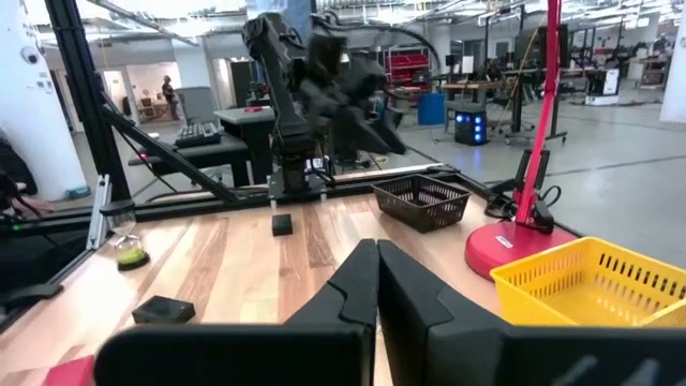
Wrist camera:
### Relative to the gripper, is the black block seen at (163, 310) on the left? Return JSON.
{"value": true}

### How far does the hand need to go straight ahead to be even with the black block seen at (163, 310)? [meters] No need to be exact. Return JSON.
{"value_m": 0.23}

